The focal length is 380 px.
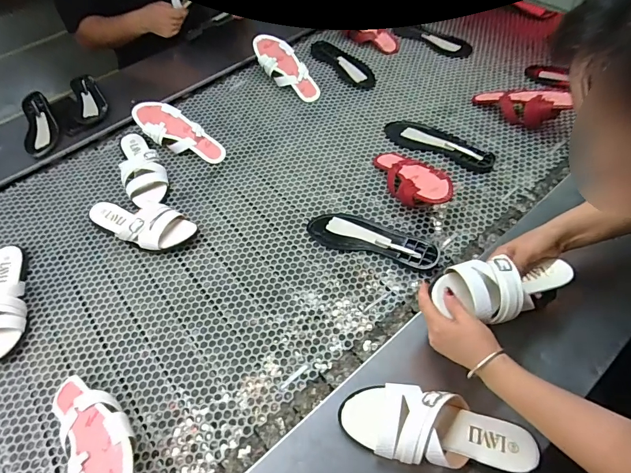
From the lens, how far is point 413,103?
1.023 metres

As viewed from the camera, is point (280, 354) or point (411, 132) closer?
point (280, 354)

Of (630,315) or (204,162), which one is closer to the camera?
(630,315)

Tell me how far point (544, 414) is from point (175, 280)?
2.018 feet

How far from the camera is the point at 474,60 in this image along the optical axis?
3.653ft

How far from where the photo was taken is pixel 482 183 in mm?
857

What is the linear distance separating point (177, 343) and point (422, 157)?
667 millimetres

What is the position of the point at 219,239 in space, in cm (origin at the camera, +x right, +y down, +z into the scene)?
(-20.4, 0.7, 78.2)

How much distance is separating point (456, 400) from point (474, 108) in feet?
2.448

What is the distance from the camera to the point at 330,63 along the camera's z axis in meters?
1.098

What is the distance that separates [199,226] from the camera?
0.797 meters

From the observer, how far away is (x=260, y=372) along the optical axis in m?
0.623

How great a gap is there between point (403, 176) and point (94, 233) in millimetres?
674

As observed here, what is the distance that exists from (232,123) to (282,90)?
17.2 cm

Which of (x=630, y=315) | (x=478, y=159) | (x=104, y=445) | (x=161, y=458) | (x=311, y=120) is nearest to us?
(x=104, y=445)

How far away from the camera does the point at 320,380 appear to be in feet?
2.017

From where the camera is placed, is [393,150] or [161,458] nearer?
[161,458]

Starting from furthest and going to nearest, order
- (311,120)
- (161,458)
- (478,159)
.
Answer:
(311,120) → (478,159) → (161,458)

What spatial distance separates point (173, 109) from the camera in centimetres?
89.1

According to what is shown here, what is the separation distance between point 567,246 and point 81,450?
78.4cm

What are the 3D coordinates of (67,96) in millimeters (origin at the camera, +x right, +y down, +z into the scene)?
(-694, -392, 1001)

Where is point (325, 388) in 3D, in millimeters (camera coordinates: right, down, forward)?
(14, 242, 606)

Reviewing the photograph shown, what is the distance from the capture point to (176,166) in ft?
2.930
